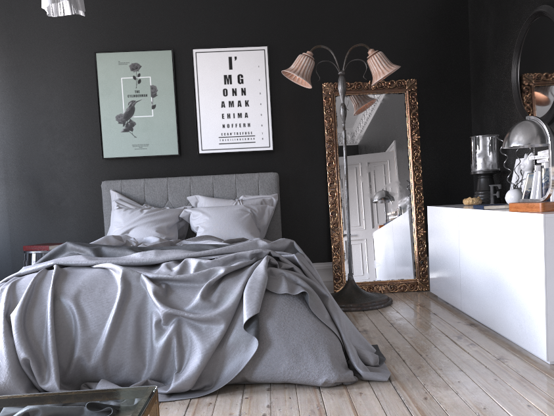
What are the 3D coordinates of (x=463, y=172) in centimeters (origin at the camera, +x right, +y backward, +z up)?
(198, -615, 37)

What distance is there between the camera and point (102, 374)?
3.23 meters

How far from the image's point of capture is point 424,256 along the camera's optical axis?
235 inches

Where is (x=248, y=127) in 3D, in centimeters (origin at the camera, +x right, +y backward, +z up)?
(-30, -605, 83)

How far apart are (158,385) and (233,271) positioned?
0.78m

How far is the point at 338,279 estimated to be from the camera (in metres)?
5.95

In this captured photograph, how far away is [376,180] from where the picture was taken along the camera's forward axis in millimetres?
6019

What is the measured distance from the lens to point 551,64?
4.32 metres

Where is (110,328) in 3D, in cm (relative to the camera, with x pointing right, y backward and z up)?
(-93, -326, -67)

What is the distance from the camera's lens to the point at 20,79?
6057 millimetres

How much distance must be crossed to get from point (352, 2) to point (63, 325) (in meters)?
4.41

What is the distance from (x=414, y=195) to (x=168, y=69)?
2.82m

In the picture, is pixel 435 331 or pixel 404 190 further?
pixel 404 190

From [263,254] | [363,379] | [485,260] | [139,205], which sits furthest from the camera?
[139,205]

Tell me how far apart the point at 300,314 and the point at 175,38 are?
149 inches

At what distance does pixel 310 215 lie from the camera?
6.13 metres

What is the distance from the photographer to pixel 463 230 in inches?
180

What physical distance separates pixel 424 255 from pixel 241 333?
10.6 feet

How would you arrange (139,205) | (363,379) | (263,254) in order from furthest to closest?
(139,205) → (263,254) → (363,379)

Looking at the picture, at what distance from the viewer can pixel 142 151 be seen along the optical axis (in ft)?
19.8

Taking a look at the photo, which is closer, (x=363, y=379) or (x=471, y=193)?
(x=363, y=379)

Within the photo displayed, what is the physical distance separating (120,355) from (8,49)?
413 centimetres

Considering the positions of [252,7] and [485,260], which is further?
[252,7]
